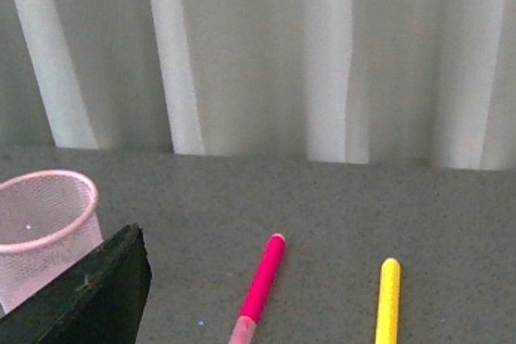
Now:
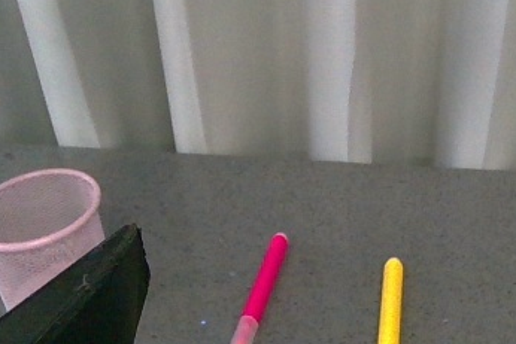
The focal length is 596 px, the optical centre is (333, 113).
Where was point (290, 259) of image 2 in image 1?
[287, 260]
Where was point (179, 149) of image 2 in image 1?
[177, 150]
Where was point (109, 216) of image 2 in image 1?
[107, 217]
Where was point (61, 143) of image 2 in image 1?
[59, 145]
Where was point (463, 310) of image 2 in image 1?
[460, 310]
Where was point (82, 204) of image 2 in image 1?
[80, 205]
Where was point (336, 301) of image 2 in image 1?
[333, 301]
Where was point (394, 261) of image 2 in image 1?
[391, 261]
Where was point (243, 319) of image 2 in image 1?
[241, 320]
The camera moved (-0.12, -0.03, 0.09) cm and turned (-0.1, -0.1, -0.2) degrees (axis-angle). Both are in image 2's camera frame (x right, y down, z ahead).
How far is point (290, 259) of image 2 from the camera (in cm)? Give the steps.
Same point in image 1: (287, 260)
Lens distortion: small
Without the rotation = (287, 260) rotated by (0.1, 0.1, 0.2) degrees = (288, 259)
Parallax in x = 288 − 290 = -2 px, too small to triangulate
Estimated depth ≈ 51.5 cm
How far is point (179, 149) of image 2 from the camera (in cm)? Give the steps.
Same point in image 1: (177, 150)
Lens distortion: small
Without the rotation = (177, 150) rotated by (0.1, 0.1, 0.2) degrees = (178, 148)
Parallax in x = 178 − 179 = -1 px, too small to triangulate
Estimated depth ≈ 68.7 cm
